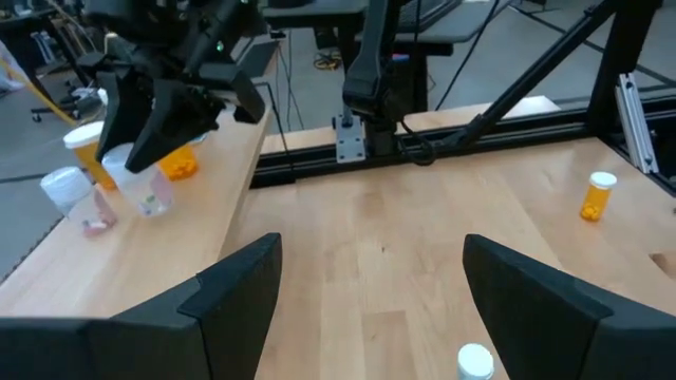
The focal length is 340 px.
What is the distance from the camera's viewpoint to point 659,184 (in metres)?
0.46

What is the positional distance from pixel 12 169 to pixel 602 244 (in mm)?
3917

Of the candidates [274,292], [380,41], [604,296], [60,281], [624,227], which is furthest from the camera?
[380,41]

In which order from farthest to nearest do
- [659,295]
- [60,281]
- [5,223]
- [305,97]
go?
1. [305,97]
2. [5,223]
3. [659,295]
4. [60,281]

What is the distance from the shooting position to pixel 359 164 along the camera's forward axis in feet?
1.95

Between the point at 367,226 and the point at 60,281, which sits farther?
the point at 367,226

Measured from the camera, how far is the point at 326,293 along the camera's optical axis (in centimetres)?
40.9

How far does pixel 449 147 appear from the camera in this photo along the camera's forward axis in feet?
1.90

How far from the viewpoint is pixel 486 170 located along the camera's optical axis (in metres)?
0.55

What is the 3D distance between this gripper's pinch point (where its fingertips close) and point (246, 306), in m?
0.04

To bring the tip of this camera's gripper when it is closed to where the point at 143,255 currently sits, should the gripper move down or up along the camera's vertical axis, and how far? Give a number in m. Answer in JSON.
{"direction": "down", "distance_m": 0.034}

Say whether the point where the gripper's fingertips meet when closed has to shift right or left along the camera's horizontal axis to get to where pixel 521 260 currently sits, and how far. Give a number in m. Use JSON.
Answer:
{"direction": "right", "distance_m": 0.034}

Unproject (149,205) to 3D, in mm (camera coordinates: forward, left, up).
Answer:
(306, 172, -11)

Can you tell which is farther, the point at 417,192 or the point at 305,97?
the point at 305,97

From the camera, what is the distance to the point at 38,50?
3.50 m

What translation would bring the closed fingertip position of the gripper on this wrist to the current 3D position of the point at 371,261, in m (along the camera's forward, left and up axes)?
(0.328, -0.029, -0.067)

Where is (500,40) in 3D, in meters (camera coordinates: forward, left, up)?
(3.546, -1.666, 1.600)

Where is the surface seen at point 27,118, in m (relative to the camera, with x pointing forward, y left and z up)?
(3.750, 3.466, 0.830)

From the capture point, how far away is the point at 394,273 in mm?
417

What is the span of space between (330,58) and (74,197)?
154.07 inches

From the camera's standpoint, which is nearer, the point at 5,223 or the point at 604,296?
the point at 604,296

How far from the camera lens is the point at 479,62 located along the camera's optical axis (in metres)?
3.17

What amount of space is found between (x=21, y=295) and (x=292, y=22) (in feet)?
3.55

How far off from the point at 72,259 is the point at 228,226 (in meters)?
0.14

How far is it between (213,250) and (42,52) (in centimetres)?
467.8

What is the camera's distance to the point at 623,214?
432 millimetres

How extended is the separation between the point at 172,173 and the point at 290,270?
18.6 cm
